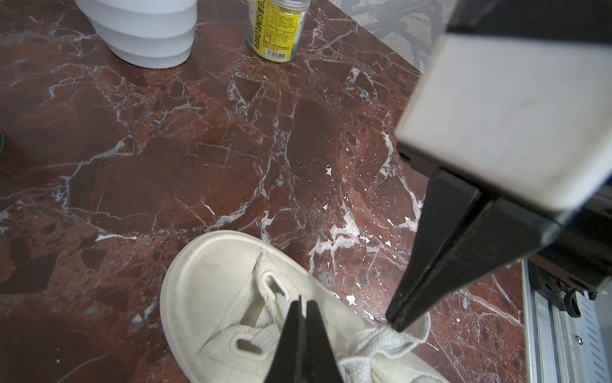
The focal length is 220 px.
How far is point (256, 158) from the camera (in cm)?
25.4
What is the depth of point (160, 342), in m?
0.157
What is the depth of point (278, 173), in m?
0.254
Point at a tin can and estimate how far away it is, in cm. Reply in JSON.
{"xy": [277, 18], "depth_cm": 29.4}
